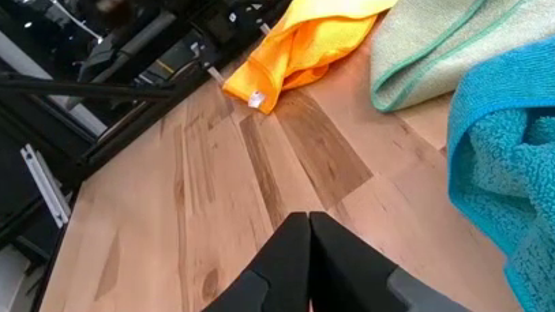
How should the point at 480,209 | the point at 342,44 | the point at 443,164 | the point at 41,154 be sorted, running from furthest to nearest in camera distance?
the point at 41,154
the point at 342,44
the point at 443,164
the point at 480,209

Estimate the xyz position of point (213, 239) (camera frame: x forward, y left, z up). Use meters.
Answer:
(0.393, 0.057, -0.074)

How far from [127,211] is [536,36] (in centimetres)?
46.9

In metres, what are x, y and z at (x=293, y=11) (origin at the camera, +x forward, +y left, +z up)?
(0.513, -0.019, 0.169)

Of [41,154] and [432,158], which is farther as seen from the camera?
[41,154]

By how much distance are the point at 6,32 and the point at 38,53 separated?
0.266 metres

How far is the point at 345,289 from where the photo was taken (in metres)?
0.070

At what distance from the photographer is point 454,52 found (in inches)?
13.43

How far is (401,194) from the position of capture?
0.295m

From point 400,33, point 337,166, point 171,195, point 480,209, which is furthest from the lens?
point 171,195

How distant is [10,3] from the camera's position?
335.0cm

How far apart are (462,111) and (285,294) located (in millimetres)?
206

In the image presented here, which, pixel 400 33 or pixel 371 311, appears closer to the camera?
pixel 371 311

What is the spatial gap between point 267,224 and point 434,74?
17.4cm

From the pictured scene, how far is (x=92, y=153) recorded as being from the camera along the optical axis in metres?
0.771

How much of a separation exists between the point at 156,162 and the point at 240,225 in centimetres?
26.8

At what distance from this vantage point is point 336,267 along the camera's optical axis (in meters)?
0.077

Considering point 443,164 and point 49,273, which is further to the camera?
point 49,273

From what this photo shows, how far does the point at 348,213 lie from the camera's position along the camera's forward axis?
1.027ft

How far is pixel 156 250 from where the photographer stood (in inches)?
17.43

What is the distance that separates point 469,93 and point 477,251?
0.280 feet

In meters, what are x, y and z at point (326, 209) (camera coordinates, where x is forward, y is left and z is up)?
(0.330, -0.037, -0.040)

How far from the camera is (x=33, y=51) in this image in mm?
3342
